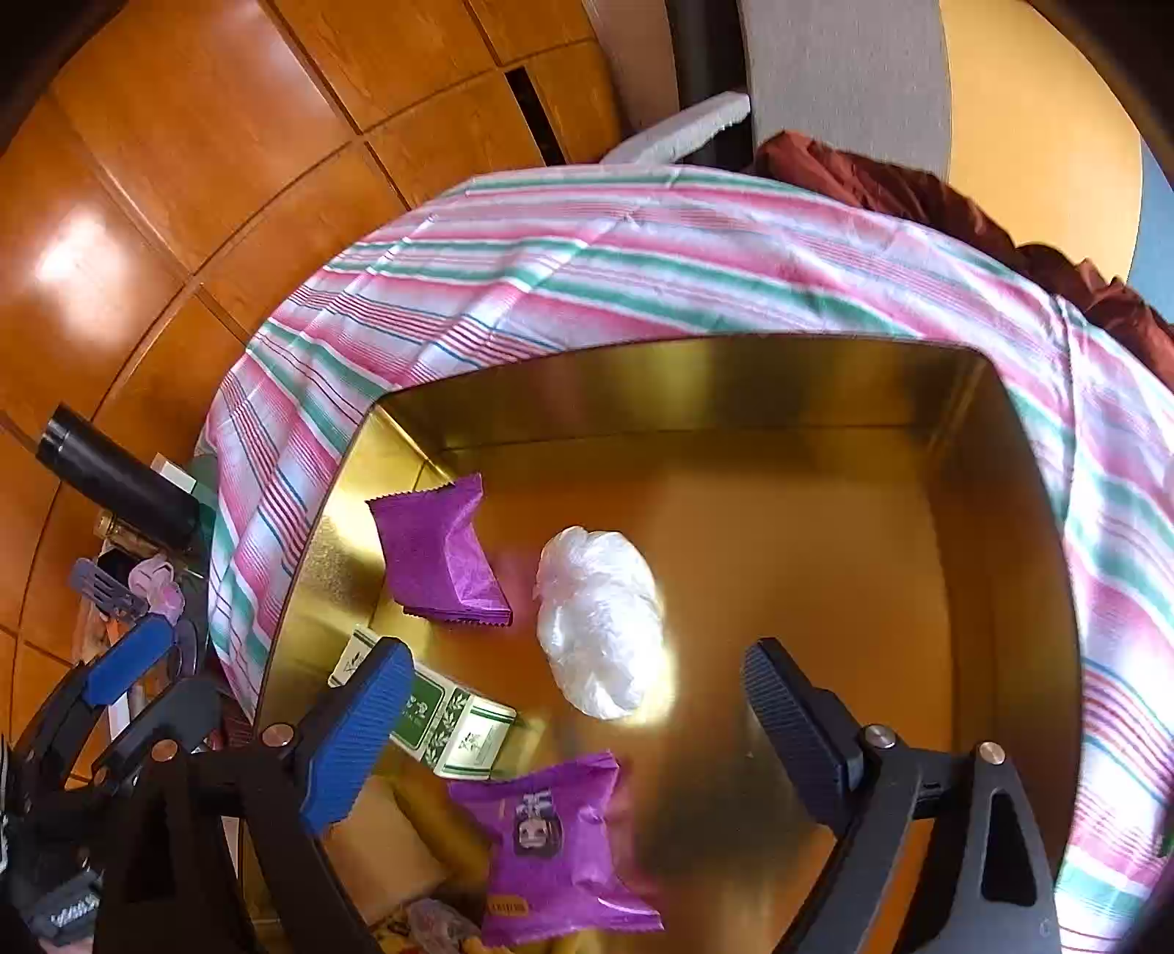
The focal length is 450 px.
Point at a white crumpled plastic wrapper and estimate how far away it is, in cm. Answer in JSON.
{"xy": [599, 621], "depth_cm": 13.1}
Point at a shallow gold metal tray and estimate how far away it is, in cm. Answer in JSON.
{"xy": [843, 514], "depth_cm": 15.3}
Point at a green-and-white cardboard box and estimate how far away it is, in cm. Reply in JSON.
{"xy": [456, 726], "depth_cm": 13.1}
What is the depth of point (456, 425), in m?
0.221
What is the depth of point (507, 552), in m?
0.198
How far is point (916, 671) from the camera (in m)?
0.117
